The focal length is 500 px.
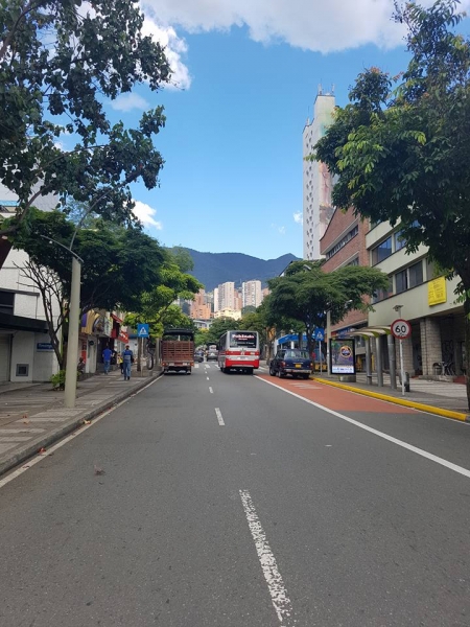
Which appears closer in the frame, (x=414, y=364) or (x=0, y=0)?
(x=0, y=0)

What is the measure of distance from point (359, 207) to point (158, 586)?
10199 mm

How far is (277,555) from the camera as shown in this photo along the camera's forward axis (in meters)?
4.12

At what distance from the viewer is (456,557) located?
410cm

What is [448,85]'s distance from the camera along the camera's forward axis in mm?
11141

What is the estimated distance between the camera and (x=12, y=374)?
81.3 feet

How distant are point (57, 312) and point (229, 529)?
23.7 m

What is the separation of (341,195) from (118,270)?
10101 millimetres

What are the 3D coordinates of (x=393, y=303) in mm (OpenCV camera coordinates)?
(11966, -750, 37438)

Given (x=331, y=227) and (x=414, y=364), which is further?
(x=331, y=227)

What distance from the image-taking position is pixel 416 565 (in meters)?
3.94

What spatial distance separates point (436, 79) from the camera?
11148 mm

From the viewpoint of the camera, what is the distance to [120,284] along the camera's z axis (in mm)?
20141

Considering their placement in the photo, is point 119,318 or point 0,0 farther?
point 119,318

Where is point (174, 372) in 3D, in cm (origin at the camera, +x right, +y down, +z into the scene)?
(-489, 481, 4031)

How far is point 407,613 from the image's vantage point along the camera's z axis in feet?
10.6

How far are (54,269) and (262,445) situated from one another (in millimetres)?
13923

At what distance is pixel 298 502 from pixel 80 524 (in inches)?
91.3

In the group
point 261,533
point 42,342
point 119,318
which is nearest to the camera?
point 261,533

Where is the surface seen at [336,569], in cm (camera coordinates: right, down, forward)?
(80, 200, 387)

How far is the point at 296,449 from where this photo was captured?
8.32 metres

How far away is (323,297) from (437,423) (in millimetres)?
21824

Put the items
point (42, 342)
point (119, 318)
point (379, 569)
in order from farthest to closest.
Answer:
point (119, 318), point (42, 342), point (379, 569)
